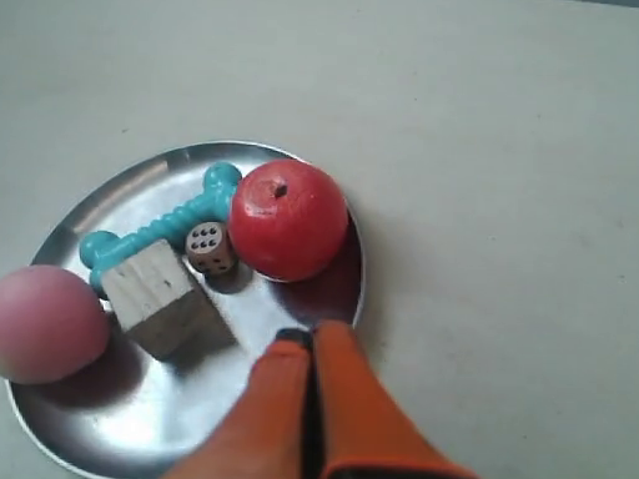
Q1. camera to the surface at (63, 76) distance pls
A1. About 61cm.

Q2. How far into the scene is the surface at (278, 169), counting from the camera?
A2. About 40cm.

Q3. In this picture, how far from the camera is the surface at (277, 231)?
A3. About 38cm.

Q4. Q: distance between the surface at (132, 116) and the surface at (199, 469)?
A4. About 53cm.

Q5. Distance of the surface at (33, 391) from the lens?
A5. About 42cm.

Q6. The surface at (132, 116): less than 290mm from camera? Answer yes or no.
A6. No.

